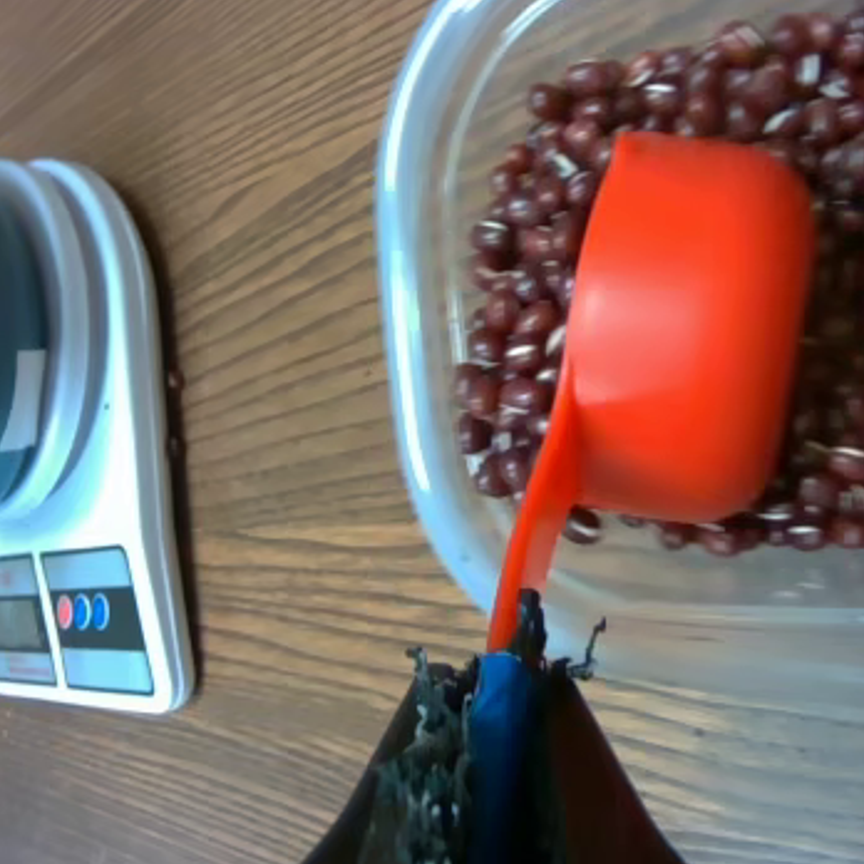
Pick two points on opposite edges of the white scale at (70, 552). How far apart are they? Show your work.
Actual span ≈ 20.6 cm
Edge pixels: (30, 164), (86, 702)
Apparent span = √((86 − 30)² + (702 − 164)²) = 541 px
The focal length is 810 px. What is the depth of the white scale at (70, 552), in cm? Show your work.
Distance = focal length × actual span ÷ apparent span = 810 × 20.6 ÷ 541 = 30.8 cm
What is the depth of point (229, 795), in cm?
28.3
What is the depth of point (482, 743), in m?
0.073
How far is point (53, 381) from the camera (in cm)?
27.6
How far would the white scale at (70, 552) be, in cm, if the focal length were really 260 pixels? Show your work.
Distance = focal length × actual span ÷ apparent span = 260 × 20.6 ÷ 541 = 9.9 cm
